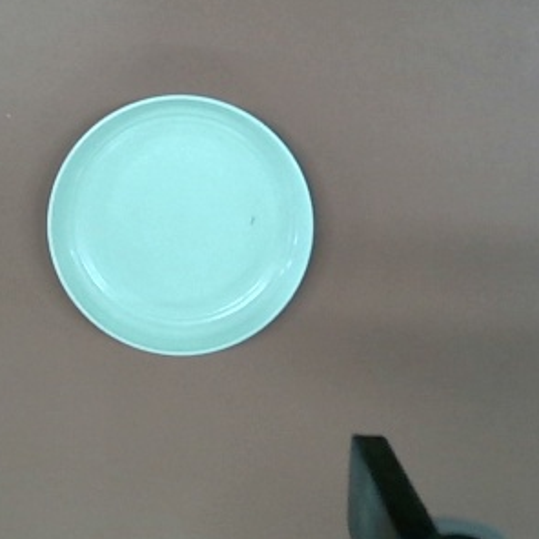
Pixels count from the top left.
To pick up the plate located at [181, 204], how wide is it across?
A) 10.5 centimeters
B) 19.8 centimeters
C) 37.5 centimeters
B)
